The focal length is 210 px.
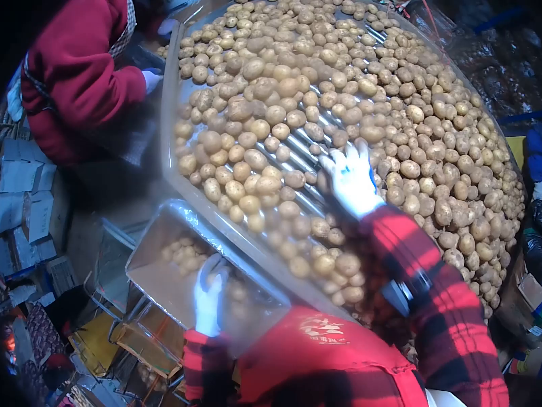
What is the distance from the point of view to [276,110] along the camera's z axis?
0.441 m

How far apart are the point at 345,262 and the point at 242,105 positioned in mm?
402

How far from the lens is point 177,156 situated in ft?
1.494

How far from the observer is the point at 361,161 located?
37.6cm

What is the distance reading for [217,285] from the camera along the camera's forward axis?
0.367m

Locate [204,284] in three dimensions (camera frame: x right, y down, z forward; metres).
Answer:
(-0.135, 0.155, 0.377)

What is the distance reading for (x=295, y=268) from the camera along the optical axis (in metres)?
0.435

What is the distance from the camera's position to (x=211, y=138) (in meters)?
0.423

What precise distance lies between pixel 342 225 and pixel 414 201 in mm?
172

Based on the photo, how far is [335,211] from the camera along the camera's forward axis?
45.0 cm

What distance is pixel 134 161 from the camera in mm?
664

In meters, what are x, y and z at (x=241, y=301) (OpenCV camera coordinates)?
(-0.107, 0.330, 0.653)

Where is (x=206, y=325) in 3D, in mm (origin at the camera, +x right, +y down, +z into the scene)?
(-127, 223, 330)

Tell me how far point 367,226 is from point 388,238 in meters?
0.044

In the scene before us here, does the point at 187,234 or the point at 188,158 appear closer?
the point at 188,158

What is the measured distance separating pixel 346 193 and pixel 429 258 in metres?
0.185

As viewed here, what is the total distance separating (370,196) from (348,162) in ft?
0.258

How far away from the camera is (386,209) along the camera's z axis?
1.000 ft

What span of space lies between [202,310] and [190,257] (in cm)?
37.6
